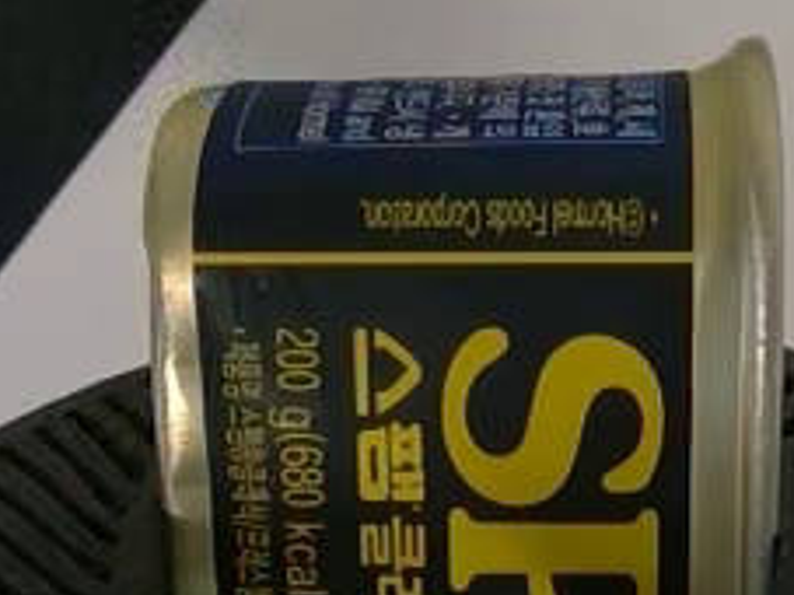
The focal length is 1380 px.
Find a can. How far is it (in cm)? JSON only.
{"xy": [466, 316], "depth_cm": 9.5}
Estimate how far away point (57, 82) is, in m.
0.207
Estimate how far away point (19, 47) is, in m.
0.204
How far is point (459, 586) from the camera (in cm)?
9.8
